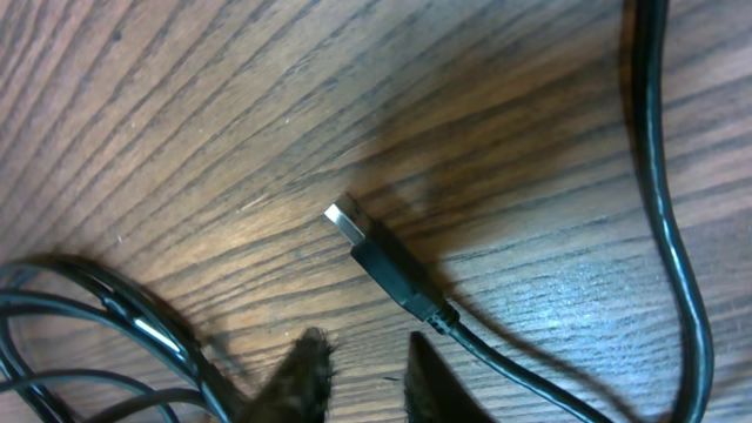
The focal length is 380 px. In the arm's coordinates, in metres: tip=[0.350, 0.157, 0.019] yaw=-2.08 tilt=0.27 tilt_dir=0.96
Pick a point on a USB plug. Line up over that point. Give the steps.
USB plug: at (388, 264)
Spot straight below the gripper: (388, 307)
Error right in the image: about -0.001 m
Error up in the image: about 0.013 m
Image right, in the arm's axes = (cos(yaw), sin(yaw)) = (cos(-2.08), sin(-2.08)) = (-0.487, -0.873)
Image up, in the arm's axes = (-sin(yaw), cos(yaw)) = (0.873, -0.487)
Move = error right * image right + error up * image up = -0.001 * (-0.487, -0.873) + 0.013 * (0.873, -0.487) = (0.012, -0.005) m
Goal = tip + move = (0.350, 0.157) + (0.012, -0.005) = (0.362, 0.152) m
Distance to move = sqrt(0.012^2 + (-0.005)^2) = 0.013 m
Lined up before moving (within 0.02 m)? 0.013 < 0.02, so yes
